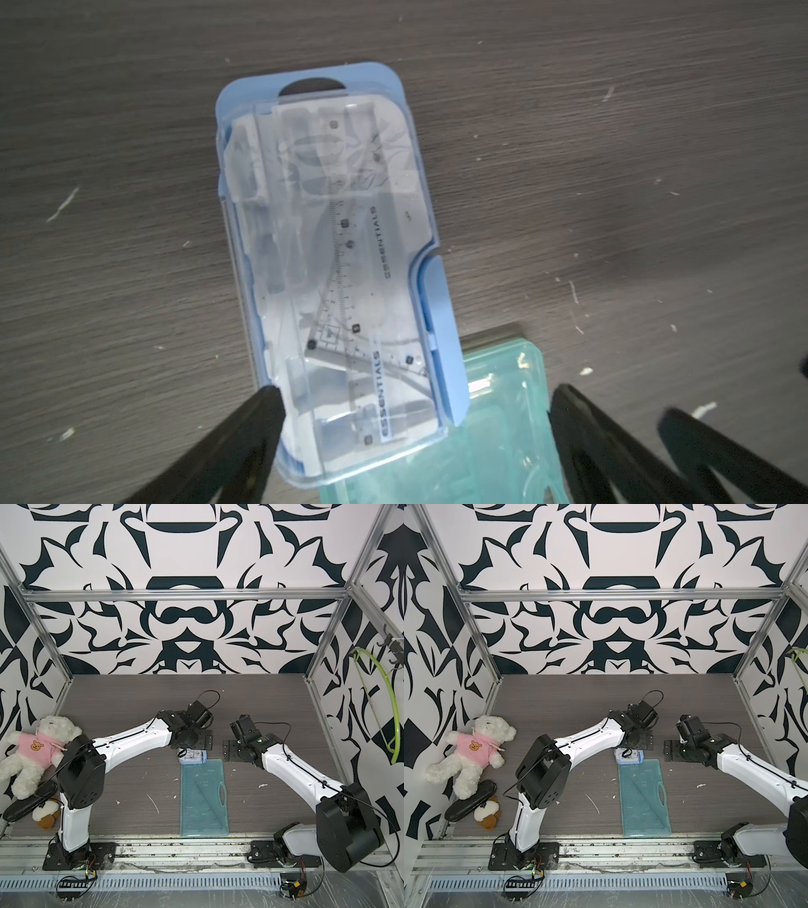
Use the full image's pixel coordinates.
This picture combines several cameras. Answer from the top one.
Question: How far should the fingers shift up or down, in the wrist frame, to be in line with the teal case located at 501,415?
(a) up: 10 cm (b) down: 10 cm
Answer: b

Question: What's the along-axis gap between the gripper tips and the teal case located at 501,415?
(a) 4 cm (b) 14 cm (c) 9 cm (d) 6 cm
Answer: d

